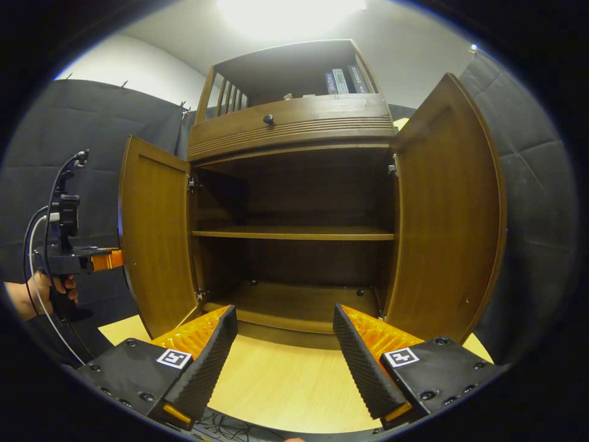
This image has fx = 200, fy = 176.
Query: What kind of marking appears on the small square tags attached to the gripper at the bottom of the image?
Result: Black-and-white fiducial-style patterns
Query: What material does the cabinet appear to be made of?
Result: Brown wood
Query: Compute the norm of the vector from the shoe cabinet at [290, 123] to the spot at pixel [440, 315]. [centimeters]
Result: In the real scene, the shoe cabinet at [290, 123] and the spot at pixel [440, 315] are separated by 52.3cm, point to point.
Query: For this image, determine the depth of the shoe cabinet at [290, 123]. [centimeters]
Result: Relative to the camera, the shoe cabinet at [290, 123] sits at a depth of 43.9cm.
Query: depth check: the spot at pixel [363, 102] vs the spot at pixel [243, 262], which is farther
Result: Comparing how far the spot at pixel [363, 102] and the spot at pixel [243, 262] are from the camera, the farther is the spot at pixel [243, 262].
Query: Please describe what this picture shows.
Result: A fisheye view shows a brown cabinet with both doors open and empty shelves inside, standing on a light-coloured surface, with black and orange gripper fingers in the foreground and a hand holding another device at the left.
